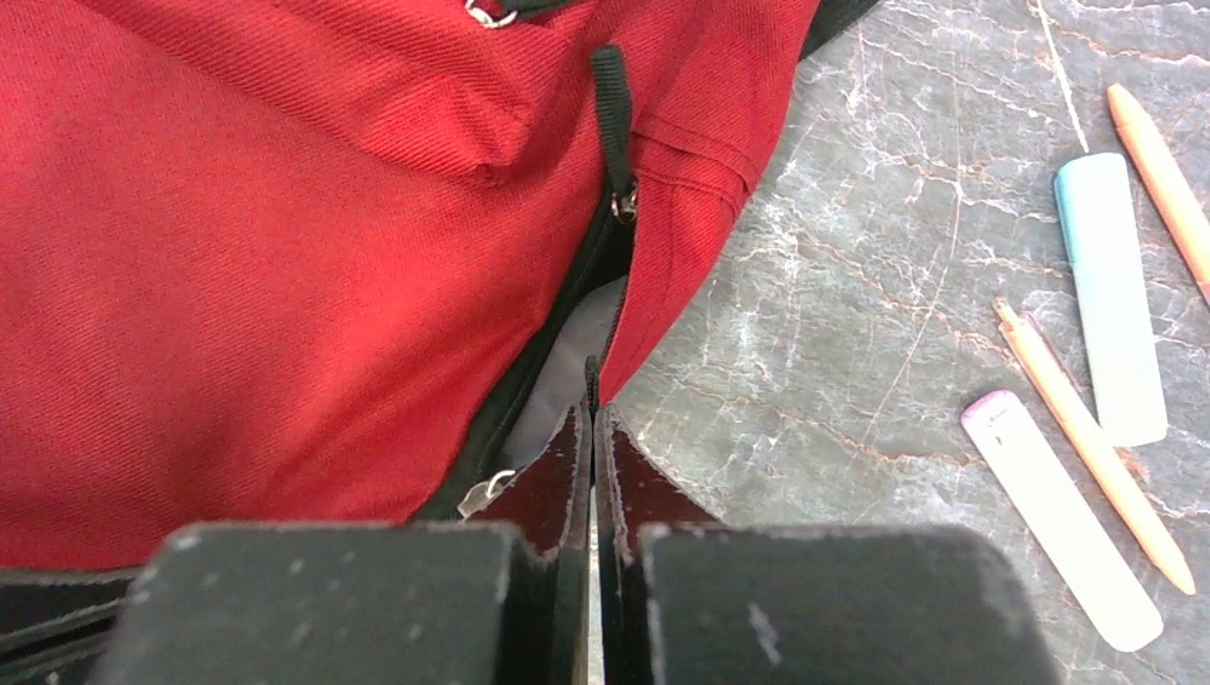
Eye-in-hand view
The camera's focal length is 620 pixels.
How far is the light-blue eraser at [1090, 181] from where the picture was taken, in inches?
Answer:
9.6 in.
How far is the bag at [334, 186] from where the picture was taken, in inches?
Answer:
7.3 in.
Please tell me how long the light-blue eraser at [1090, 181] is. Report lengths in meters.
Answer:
0.119 m.
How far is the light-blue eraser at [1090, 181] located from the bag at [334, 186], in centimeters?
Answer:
28.1 cm.
